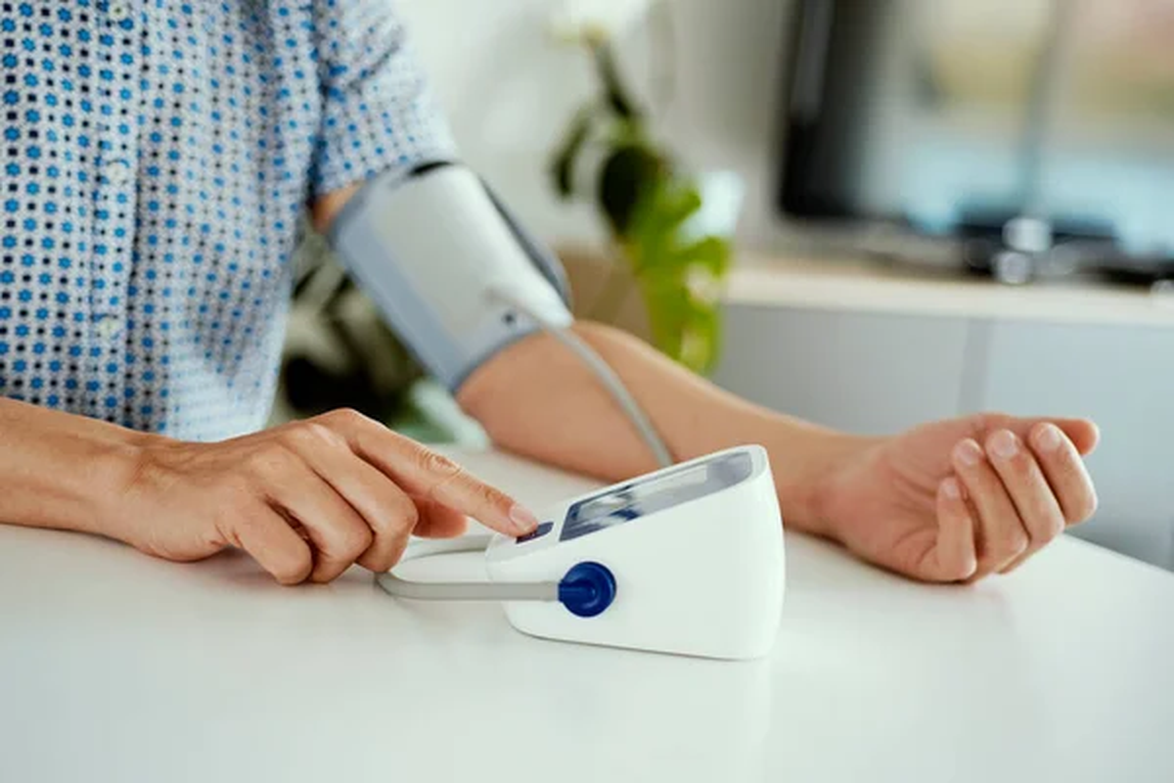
Depth reading at the blood pressure monitor?
a: 43.8 centimetres b: 86.7 centimetres
b: 86.7 centimetres
Is it the case that the point at [26, 249] lies farther from the camera than the point at [574, 562]?
a: No b: Yes
b: Yes
So how far away from us is the gray blood pressure cuff in this picture?
a: 250.7 centimetres b: 120.0 centimetres c: 27.5 centimetres d: 57.4 centimetres
b: 120.0 centimetres
How far off is the gray blood pressure cuff at pixel [449, 267] from the blood pressure monitor at pixel [662, 560]?
a: 118.5 centimetres b: 66.7 centimetres c: 37.5 centimetres d: 21.1 centimetres
c: 37.5 centimetres
